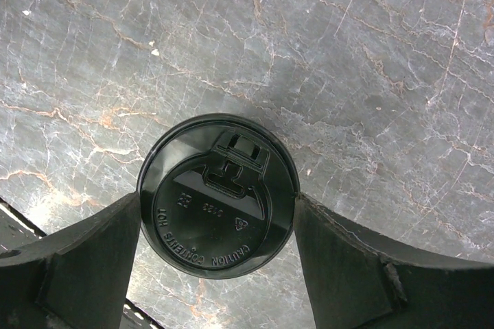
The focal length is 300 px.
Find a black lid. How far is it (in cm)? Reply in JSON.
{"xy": [217, 188], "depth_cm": 14.9}
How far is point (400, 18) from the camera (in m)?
0.219
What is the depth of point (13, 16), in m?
0.242
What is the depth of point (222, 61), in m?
0.238
